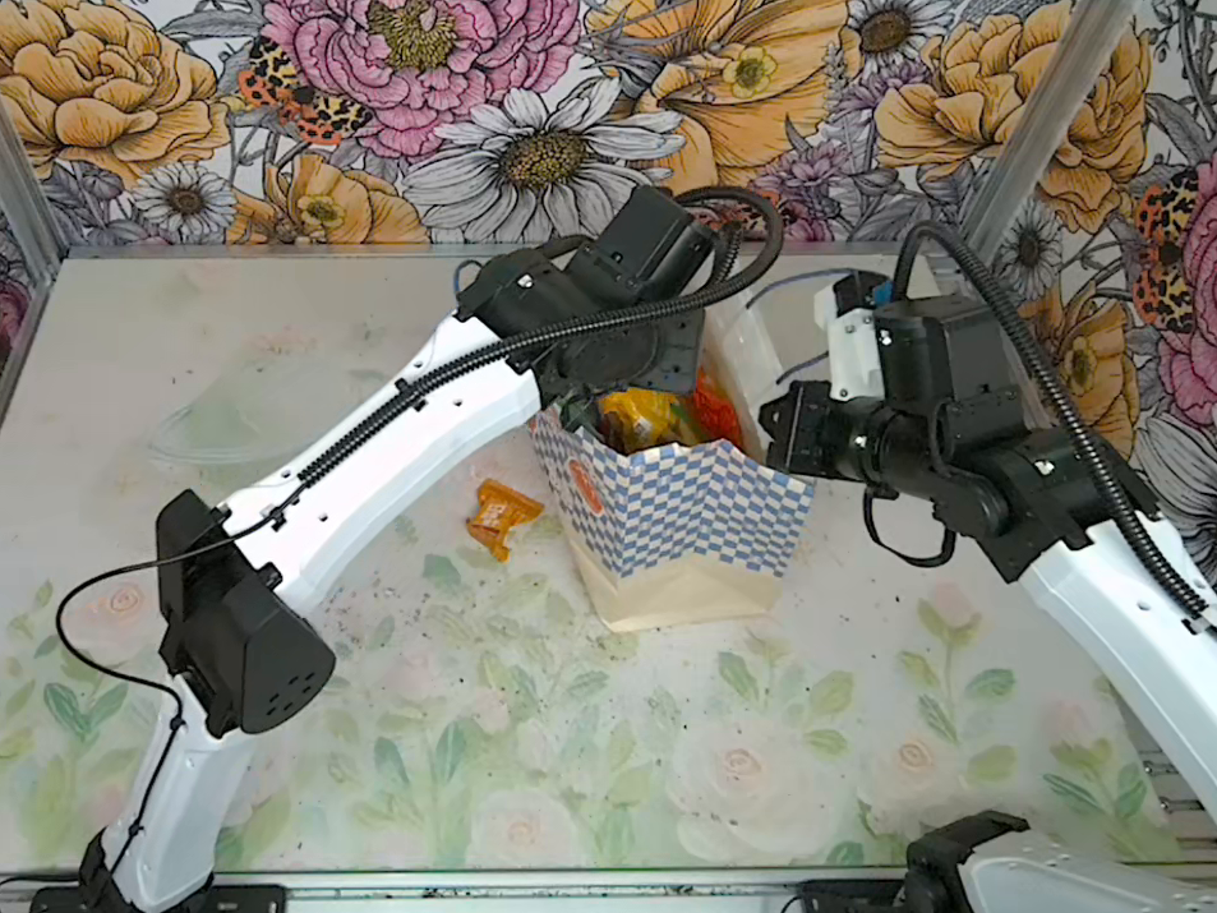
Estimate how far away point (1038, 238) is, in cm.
115.3
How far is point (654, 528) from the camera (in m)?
0.80
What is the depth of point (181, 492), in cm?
51.5
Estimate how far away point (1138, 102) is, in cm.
98.2
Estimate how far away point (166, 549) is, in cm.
51.6
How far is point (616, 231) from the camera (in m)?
0.59
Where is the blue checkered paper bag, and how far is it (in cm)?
(686, 534), 83.1 cm
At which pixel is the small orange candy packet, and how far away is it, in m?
(501, 508), 0.979 m
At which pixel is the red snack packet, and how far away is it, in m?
(714, 413), 0.918 m
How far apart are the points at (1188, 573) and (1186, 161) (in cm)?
62.2
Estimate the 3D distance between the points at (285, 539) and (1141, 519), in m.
0.43
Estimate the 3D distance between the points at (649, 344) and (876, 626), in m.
0.48
